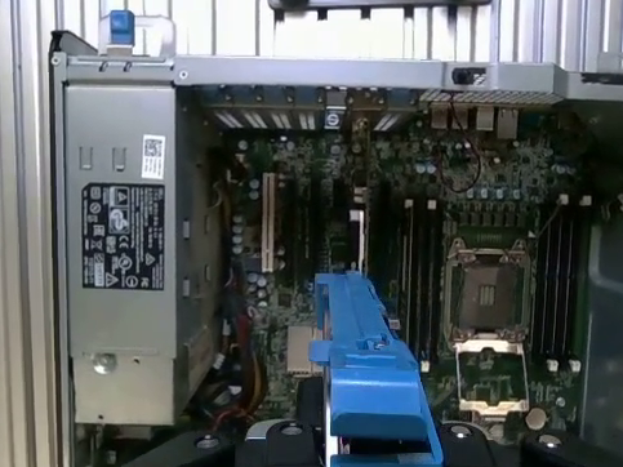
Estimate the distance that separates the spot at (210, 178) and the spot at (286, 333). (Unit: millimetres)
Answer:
155 millimetres.
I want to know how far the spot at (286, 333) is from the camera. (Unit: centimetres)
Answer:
46.4 centimetres.
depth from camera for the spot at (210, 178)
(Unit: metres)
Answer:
0.414 metres.
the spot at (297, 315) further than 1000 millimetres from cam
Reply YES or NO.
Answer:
NO.
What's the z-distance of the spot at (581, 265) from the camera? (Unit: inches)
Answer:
18.0 inches.
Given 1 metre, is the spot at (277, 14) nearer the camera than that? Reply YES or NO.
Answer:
YES.
